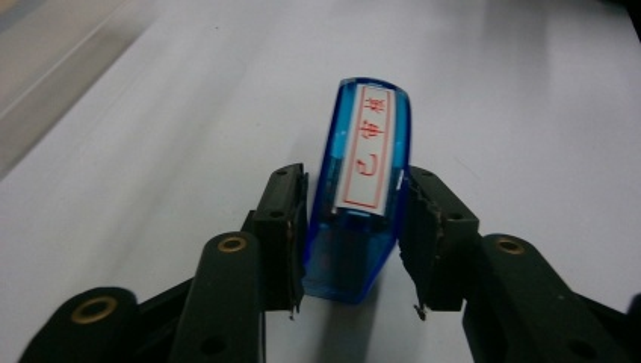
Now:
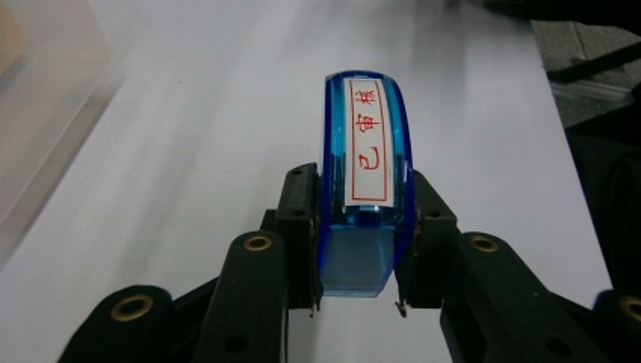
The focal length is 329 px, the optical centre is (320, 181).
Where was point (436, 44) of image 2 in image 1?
[511, 19]
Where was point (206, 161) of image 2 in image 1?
[235, 111]
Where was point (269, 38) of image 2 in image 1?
out of view
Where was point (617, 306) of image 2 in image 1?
on the gripper
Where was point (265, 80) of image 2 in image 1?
[312, 35]
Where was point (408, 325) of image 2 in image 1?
hidden
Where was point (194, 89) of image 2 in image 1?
[231, 36]
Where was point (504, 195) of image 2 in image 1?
[598, 193]
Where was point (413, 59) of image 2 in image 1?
[484, 31]
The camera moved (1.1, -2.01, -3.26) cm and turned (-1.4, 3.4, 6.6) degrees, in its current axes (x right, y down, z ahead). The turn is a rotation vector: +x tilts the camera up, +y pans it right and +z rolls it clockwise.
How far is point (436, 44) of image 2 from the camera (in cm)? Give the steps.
Match in image 1: (511, 19)
Lens distortion: small
With the camera's turn undone = (511, 19) rotated by (1.4, -3.4, -6.6) degrees = (468, -6)
Disparity in y = -6 - 44 = -50 px
Pixels from centre = -6 - 181 = -187 px
Depth = (focal length × move down - pixels from centre × move ahead) / disparity = (329 × (-2.01) - (-187) × (-3.26)) / (-50) = (-661.29 - 609.62) / (-50) = -1270.91 / (-50) = 25.4 cm
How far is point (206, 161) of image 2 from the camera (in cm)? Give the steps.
Match in image 1: (235, 111)
Lens distortion: small
With the camera's turn undone = (235, 111) rotated by (1.4, -3.4, -6.6) degrees = (205, 113)
Disparity in y = 113 - 161 = -48 px
Pixels from centre = 113 - 181 = -68 px
Depth = (focal length × move down - pixels from centre × move ahead) / disparity = (329 × (-2.01) - (-68) × (-3.26)) / (-48) = (-661.29 - 221.68) / (-48) = -882.97 / (-48) = 18.4 cm
